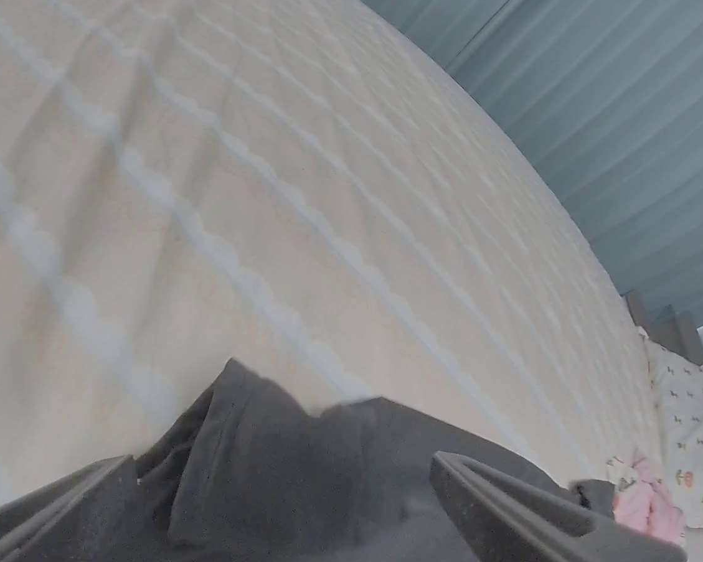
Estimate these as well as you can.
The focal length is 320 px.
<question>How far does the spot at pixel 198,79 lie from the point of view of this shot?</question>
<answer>23.0cm</answer>
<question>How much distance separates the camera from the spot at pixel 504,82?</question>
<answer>112.4cm</answer>
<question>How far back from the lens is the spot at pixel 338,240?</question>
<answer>23.1cm</answer>
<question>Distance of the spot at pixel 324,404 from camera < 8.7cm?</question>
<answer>No</answer>
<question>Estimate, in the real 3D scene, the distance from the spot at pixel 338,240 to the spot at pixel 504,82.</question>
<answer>131.1cm</answer>
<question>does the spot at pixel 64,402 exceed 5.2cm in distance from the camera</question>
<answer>Yes</answer>
